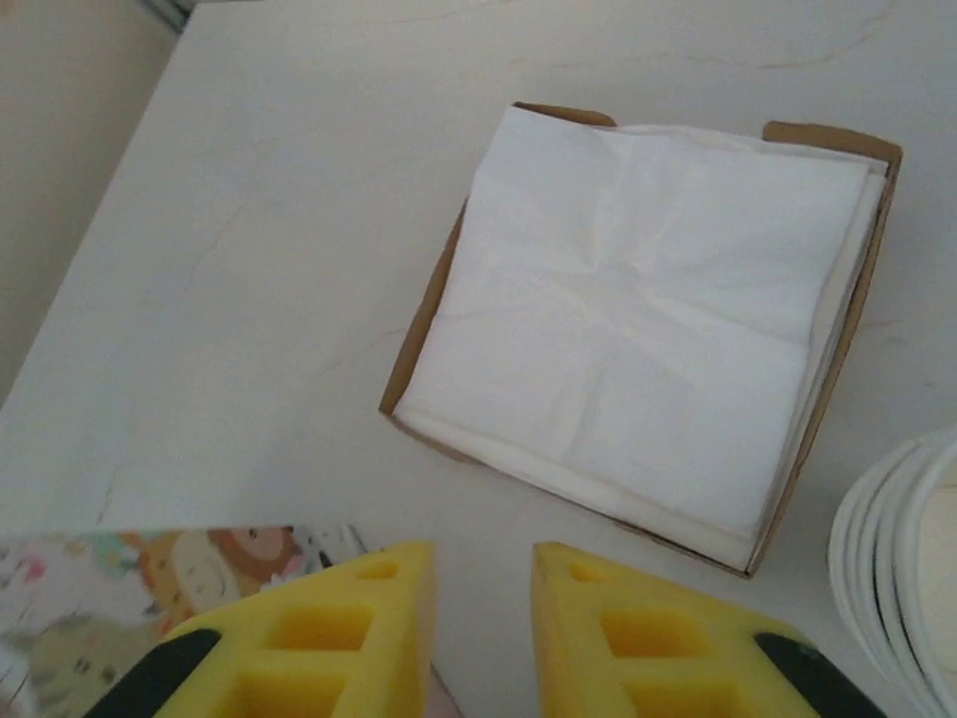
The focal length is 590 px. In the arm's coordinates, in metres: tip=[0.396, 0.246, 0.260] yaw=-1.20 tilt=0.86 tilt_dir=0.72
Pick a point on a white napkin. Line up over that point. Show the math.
White napkin: pixel (616, 347)
Spot straight below the gripper: (655, 560)
Offset right in the image: about -0.006 m
Offset up in the image: about 0.104 m
Image right, in the arm's axes = (cos(yaw), sin(yaw)) = (cos(-1.20), sin(-1.20)) = (0.362, -0.932)
Image up, in the arm's axes = (-sin(yaw), cos(yaw)) = (0.932, 0.362)
Move = offset right * image right + offset up * image up = -0.006 * (0.362, -0.932) + 0.104 * (0.932, 0.362) = (0.095, 0.043) m
Target = tip + move = (0.396, 0.246) + (0.095, 0.043) = (0.491, 0.289) m
Length of the move = sqrt(0.095^2 + 0.043^2) = 0.104 m
Lined up before moving (within 0.02 m)? 0.104 >= 0.02, so no
